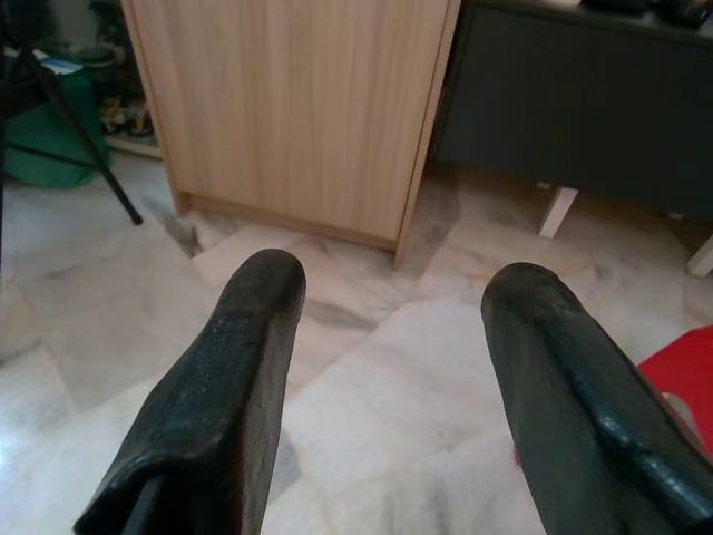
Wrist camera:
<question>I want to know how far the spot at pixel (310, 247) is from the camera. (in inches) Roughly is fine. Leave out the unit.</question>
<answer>44</answer>
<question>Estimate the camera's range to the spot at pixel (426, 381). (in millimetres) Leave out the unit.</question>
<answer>900</answer>
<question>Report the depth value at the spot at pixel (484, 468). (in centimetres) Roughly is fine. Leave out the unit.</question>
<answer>79</answer>
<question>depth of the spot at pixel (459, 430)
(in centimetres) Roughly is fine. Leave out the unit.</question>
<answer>84</answer>
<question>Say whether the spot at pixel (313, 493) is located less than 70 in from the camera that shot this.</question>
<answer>yes</answer>
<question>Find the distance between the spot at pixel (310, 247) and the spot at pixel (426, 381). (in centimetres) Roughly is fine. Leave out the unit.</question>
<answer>44</answer>
